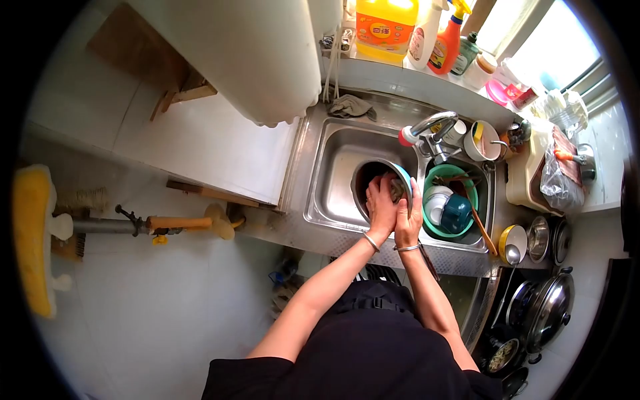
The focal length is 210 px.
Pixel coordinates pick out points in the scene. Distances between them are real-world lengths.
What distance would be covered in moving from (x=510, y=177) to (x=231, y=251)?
1.090 meters

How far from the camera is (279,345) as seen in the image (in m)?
0.233

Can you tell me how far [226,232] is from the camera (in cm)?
43.0

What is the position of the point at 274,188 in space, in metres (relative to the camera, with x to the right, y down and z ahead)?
(-0.141, -0.046, 0.549)

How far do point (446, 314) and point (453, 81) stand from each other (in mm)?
625

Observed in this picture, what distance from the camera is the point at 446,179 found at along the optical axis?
2.445 ft

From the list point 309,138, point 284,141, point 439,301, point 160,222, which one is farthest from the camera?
point 309,138

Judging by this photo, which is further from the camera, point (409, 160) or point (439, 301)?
point (409, 160)

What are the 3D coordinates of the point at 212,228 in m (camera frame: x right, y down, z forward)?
(-0.247, 0.051, 0.396)

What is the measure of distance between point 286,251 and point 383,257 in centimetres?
88.0

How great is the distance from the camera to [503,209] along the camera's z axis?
56.4 centimetres

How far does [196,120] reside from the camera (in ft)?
0.954

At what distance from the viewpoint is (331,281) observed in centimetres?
35.9

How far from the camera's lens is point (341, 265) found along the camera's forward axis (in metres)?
0.373

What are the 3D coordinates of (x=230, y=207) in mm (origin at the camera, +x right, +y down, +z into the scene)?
(-315, 9, 627)

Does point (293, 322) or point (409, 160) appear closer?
point (293, 322)

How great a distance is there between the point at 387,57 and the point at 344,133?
0.320 meters

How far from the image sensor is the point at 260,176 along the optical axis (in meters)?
0.492

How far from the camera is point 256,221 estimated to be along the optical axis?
2.402 ft

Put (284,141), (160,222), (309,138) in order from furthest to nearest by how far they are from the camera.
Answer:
1. (309,138)
2. (284,141)
3. (160,222)

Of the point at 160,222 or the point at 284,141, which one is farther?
the point at 284,141

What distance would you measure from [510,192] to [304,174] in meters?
0.788

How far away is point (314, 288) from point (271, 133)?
39.2 centimetres
